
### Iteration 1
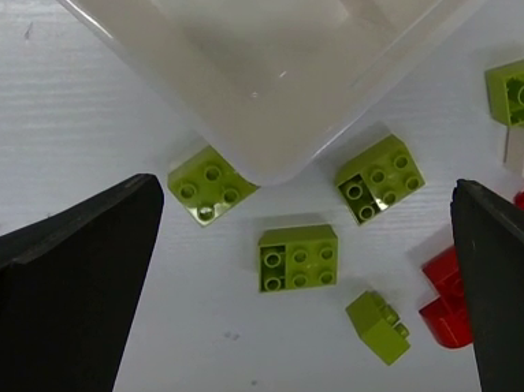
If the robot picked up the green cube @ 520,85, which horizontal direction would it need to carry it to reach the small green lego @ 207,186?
left


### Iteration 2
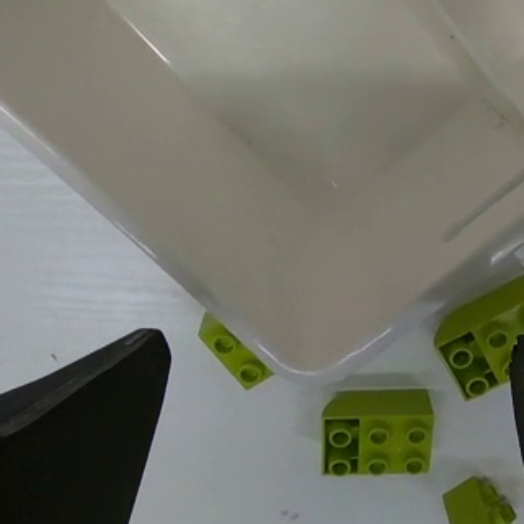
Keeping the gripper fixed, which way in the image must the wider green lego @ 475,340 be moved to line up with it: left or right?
left


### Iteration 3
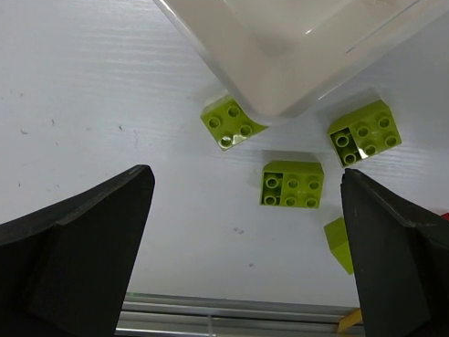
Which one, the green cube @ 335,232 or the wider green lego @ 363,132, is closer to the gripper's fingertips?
wider green lego

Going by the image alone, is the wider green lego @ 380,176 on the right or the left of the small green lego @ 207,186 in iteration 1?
right

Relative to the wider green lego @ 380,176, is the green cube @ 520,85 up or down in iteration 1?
up

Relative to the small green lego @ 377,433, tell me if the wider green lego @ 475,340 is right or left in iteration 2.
right

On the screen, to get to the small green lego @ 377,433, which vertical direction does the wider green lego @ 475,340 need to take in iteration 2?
down

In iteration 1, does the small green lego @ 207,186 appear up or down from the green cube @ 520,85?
down

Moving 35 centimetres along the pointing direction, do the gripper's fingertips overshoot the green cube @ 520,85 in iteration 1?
Yep.

